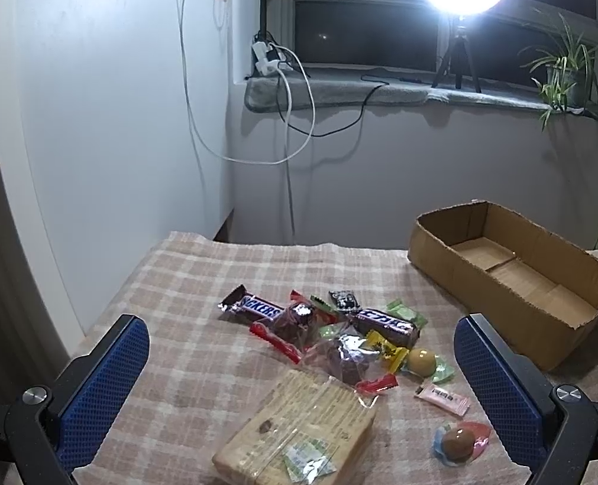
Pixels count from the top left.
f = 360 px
Q1. What depth does the camera see point (325,472) at? Answer in a sentence.
A1. Its depth is about 19.9 centimetres.

Q2. How far is the small pink sachet at (443,398) from where the picture was taken? Answer in a sentence.
A2. The depth is 27.4 centimetres.

Q3. Looking at this photo, what's the depth of the pink wrapper at (458,442)? Answer in a sentence.
A3. It's about 22.5 centimetres away.

Q4. I'd like the distance from the camera to point (469,160). Tell me briefly.
A4. About 80.2 centimetres.

Q5. What's the depth of point (430,127) in this frame? Tell me briefly.
A5. Close to 77.9 centimetres.

Q6. Camera distance of point (427,61)? Tell me briefly.
A6. About 138.2 centimetres from the camera.

Q7. So which is further, point (592,113) or point (142,444)? Answer in a sentence.
A7. My answer is point (592,113).

Q8. camera to point (459,197) distance pls
Tell me briefly.
A8. Somewhere near 84.9 centimetres.

